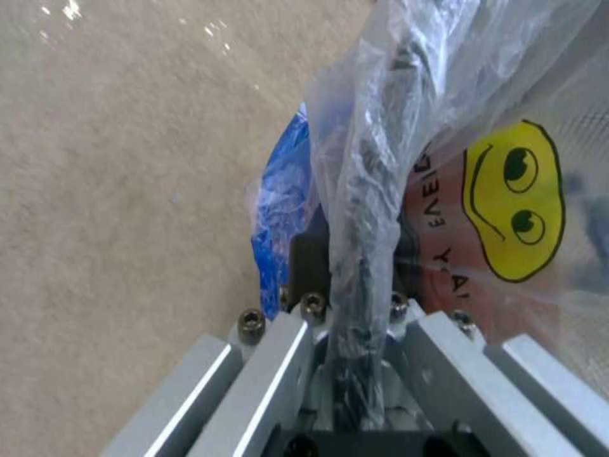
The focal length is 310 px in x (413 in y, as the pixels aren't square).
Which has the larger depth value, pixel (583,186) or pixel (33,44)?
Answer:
pixel (33,44)
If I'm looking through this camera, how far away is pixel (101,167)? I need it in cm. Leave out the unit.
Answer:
32.6
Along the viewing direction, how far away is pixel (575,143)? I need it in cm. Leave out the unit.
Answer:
15.5
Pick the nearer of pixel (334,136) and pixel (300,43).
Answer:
pixel (334,136)
